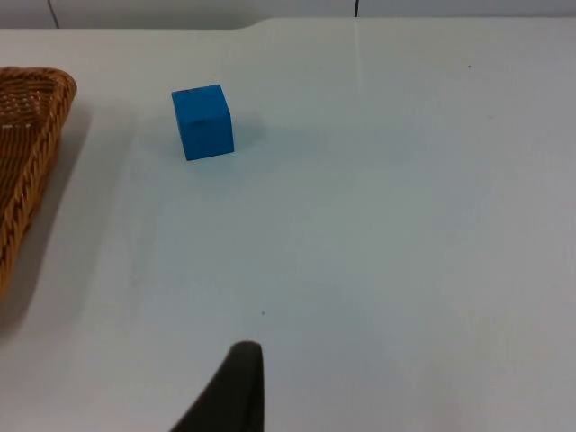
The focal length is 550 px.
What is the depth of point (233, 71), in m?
0.656
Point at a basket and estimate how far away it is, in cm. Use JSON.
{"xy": [37, 94], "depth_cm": 55.3}
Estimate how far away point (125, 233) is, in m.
0.498
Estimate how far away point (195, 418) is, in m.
0.083
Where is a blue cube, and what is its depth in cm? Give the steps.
Position in the image: (202, 112)
Endpoints: (197, 88), (211, 156)
Span in pixels = sqrt((211 - 197)^2 + (156 - 88)^2) = 69 px
True span ≈ 6.8 cm
Depth = focal length * true span / span in pixels = 550 * 6.8 / 69 = 54.2 cm
